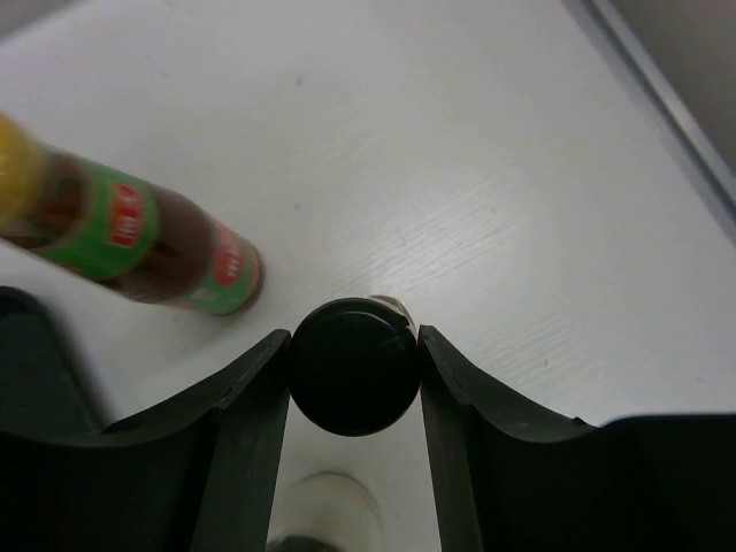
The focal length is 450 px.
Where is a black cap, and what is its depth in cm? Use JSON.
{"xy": [357, 373], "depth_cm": 13.2}
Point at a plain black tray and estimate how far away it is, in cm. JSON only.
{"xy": [44, 401], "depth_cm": 28.5}
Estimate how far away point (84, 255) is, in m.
0.146
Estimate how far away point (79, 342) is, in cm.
29.1
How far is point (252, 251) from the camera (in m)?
0.279
